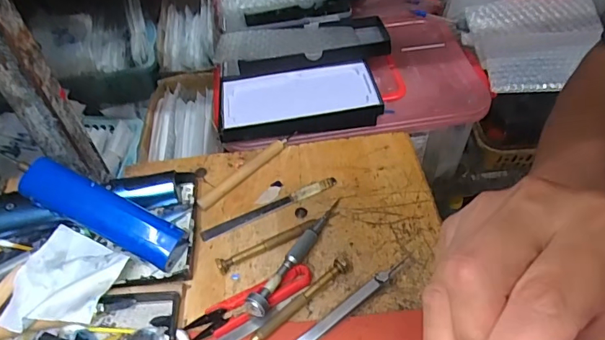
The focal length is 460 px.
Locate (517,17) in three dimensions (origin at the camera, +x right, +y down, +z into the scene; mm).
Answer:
(276, -196, 584)

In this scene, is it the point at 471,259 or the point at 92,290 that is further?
the point at 92,290

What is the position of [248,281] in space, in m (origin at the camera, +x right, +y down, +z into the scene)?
(-0.043, 0.088, 0.362)

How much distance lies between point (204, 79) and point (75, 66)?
177 mm

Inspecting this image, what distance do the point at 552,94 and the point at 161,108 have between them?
1.630 feet

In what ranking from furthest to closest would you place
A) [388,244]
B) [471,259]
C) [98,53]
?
[98,53] > [388,244] > [471,259]

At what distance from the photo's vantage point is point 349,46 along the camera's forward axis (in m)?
0.508

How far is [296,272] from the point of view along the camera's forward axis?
0.358 meters

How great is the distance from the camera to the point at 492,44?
581mm

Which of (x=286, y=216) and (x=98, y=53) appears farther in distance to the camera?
(x=98, y=53)

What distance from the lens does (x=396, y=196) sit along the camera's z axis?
0.405 m

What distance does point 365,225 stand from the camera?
389 mm

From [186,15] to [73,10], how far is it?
0.611 ft

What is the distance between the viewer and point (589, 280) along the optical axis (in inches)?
5.96

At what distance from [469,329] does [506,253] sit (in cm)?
3.0

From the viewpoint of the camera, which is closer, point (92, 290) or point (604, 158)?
point (604, 158)

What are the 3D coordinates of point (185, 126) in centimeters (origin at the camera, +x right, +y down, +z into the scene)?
(-15.8, -5.9, 61.2)

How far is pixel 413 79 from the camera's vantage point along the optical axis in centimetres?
55.0

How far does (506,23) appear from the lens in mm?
585

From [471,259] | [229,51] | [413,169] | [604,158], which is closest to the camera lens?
[471,259]

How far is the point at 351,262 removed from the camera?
1.202 ft

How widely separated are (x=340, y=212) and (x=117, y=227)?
7.13 inches

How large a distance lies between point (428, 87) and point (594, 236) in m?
0.400
